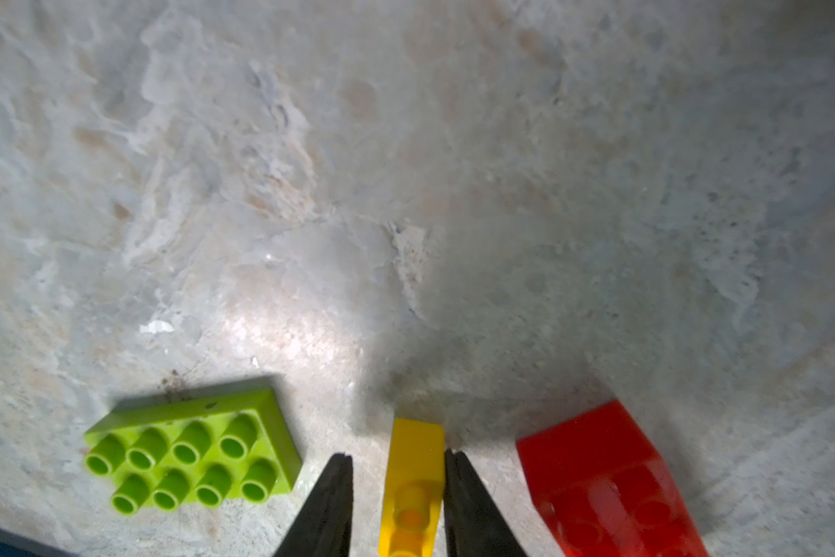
How long is the lime green brick in actual size, in mm?
Answer: Approx. 63 millimeters
